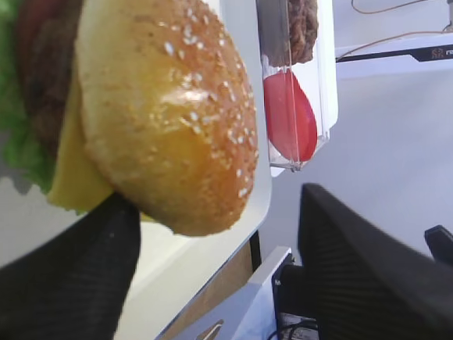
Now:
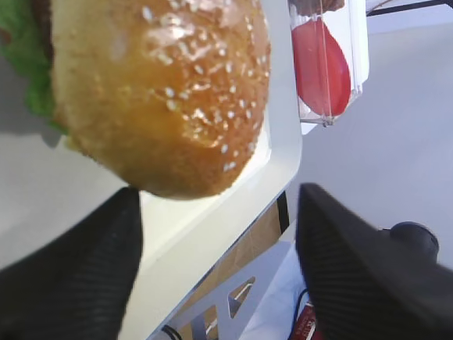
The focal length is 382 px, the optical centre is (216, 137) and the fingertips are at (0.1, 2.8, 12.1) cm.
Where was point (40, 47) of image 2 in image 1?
[20, 101]
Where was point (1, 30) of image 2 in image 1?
out of view
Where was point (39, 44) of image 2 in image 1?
[20, 99]
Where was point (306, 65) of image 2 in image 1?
[276, 112]
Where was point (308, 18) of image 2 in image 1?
[279, 69]
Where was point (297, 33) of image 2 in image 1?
[268, 83]
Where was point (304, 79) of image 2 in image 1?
[275, 126]
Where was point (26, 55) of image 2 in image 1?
[8, 109]
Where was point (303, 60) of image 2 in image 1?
[273, 108]
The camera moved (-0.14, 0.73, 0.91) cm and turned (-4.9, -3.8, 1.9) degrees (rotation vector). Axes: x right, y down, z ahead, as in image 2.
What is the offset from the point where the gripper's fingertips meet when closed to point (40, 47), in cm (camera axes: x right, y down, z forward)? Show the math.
In image 1: (20, 101)
Lens distortion: small
Without the rotation = (20, 101) rotated by (4.9, 3.8, -1.9) degrees = (48, 75)
Shift in y = 75 - 47 = 28 px
Pixels from centre = 75 - 137 = -62 px
Depth = (focal length · move down - pixels from centre · move ahead) / shift = (382 · 0.73 - (-62) · 0.91) / 28 = (278.86 - (-56.42)) / 28 = 335.28 / 28 = 12.0 cm
Right of the camera = (x - centre x) · depth / focal length = (40 - 216) · 12.0 / 382 = -5.5 cm
Down from the camera = (y - centre y) · depth / focal length = (47 - 137) · 12.0 / 382 = -2.8 cm
Offset = (right, down, depth) - fingertips = (-5.5, -2.8, 12.0) - (0.1, 2.8, 12.1) = (-5.6, -5.6, -0.1) cm
If I closed now, would that point be between the fingertips? no
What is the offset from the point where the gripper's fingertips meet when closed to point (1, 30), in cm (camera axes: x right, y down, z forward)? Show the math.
In image 1: out of view, so can't triangulate
Estimated depth ≈ 10.9 cm
Right of the camera = (x - centre x) · depth / focal length = (1 - 216) · 10.9 / 382 = -6.1 cm
Down from the camera = (y - centre y) · depth / focal length = (30 - 137) · 10.9 / 382 = -3.1 cm
Offset = (right, down, depth) - fingertips = (-6.1, -3.1, 10.9) - (0.1, 2.8, 12.1) = (-6.2, -5.9, -1.2) cm
If I closed now, would that point be between the fingertips? no
